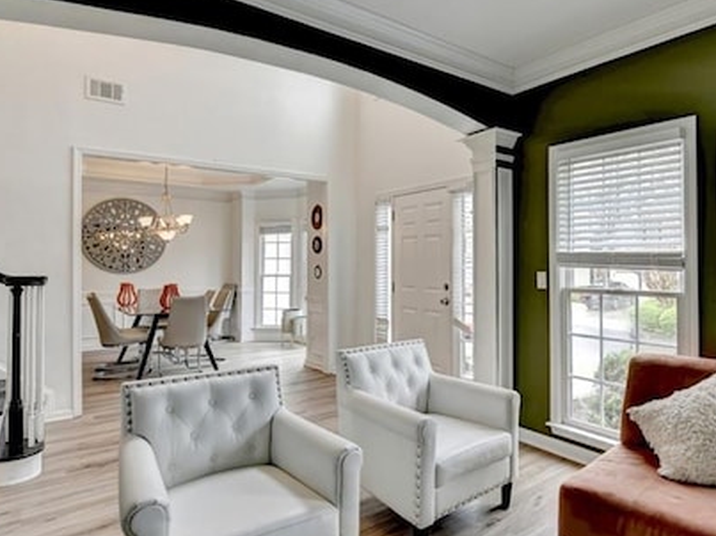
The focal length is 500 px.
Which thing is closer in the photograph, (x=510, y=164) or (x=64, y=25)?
(x=64, y=25)

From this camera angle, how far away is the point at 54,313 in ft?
14.8

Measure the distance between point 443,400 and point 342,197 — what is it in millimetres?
3631

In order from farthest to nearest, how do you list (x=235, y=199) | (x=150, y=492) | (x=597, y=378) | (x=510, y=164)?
(x=235, y=199)
(x=510, y=164)
(x=597, y=378)
(x=150, y=492)

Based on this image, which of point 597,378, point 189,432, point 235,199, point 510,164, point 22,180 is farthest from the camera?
point 235,199

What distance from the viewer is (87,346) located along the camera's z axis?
8.03m

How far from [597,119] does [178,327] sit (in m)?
4.74

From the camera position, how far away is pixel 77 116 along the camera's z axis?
4662 millimetres

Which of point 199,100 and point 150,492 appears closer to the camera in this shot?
point 150,492

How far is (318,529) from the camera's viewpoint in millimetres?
1757

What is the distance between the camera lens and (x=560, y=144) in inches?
124

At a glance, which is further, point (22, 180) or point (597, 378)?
point (22, 180)

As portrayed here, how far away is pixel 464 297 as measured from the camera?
444 cm

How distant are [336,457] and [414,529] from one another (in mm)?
661

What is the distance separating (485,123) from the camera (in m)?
3.41

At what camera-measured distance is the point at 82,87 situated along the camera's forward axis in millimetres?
4684

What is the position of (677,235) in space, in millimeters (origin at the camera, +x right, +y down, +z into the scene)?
(1743, -178, 2496)

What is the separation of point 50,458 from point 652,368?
373cm

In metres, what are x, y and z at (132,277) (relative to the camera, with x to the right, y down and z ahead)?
(-3.42, 0.15, 8.40)

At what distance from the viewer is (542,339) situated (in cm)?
328

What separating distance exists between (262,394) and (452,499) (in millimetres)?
978

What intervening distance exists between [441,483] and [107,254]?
7.35 metres

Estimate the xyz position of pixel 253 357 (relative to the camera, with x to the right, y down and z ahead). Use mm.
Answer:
(-1393, 1245, 7241)
